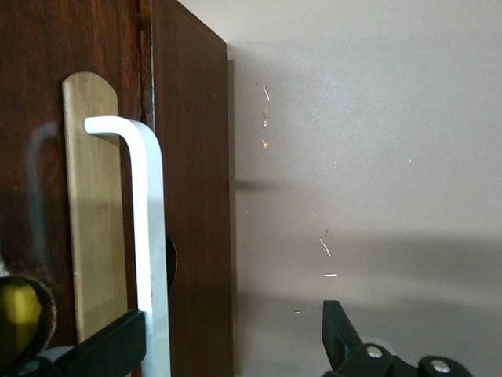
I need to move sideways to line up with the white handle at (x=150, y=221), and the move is 3.4 cm to the left.
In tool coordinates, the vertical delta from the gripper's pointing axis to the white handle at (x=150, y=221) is 5.3 cm up.
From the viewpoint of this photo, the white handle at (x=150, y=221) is 13.0 cm away.
